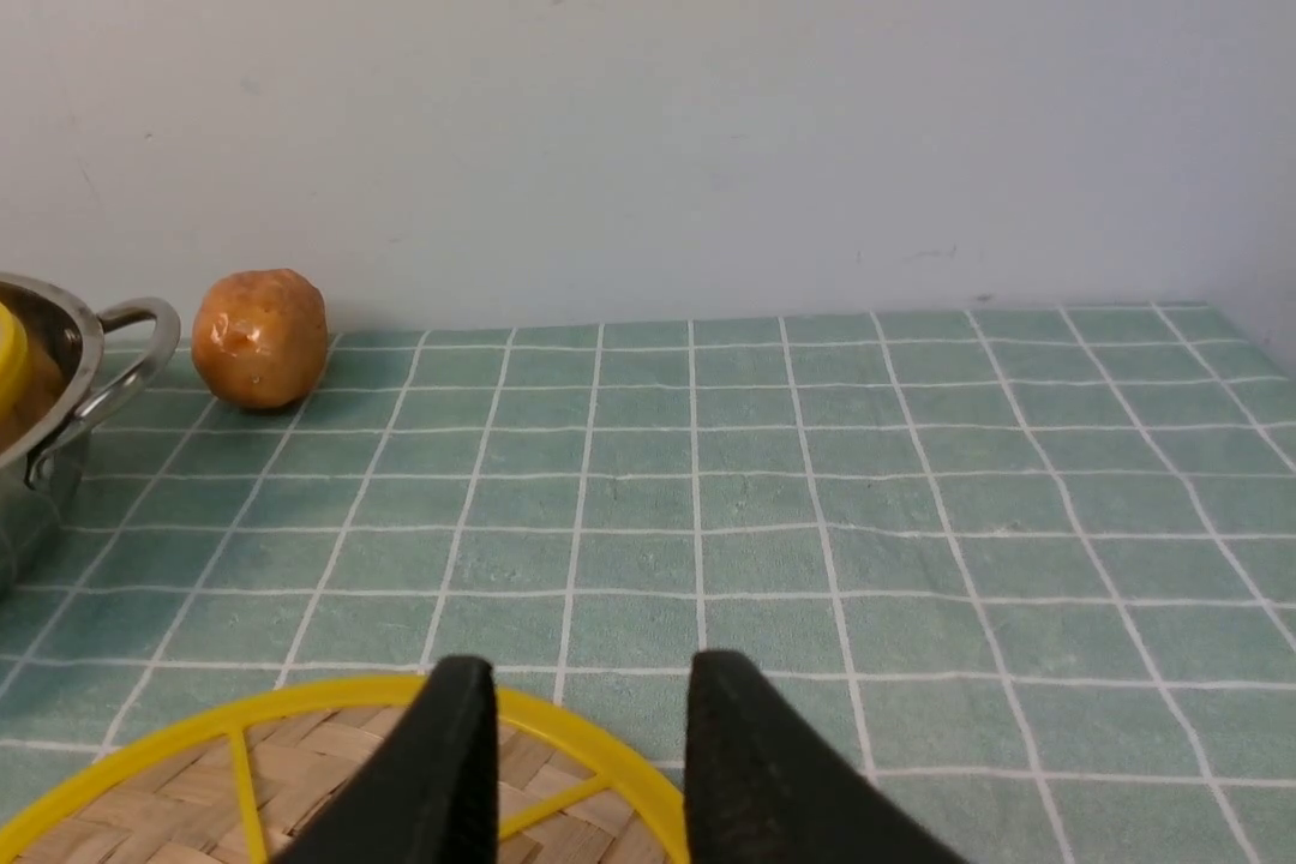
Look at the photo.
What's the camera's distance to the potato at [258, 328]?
47.6 centimeters.
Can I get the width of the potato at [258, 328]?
5.9 centimeters.
